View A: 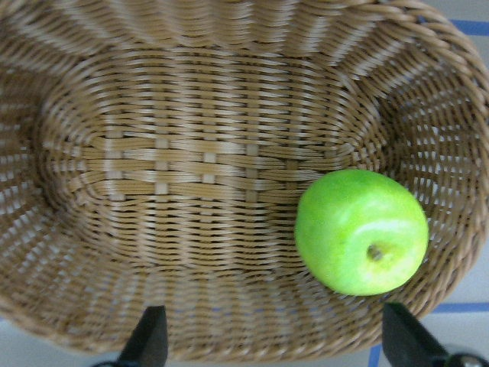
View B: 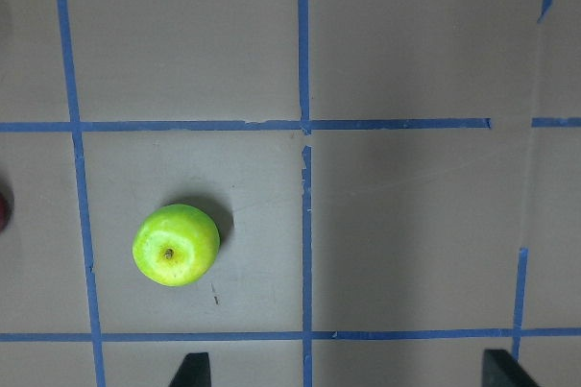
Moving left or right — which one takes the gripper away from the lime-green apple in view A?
left
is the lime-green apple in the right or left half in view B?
left
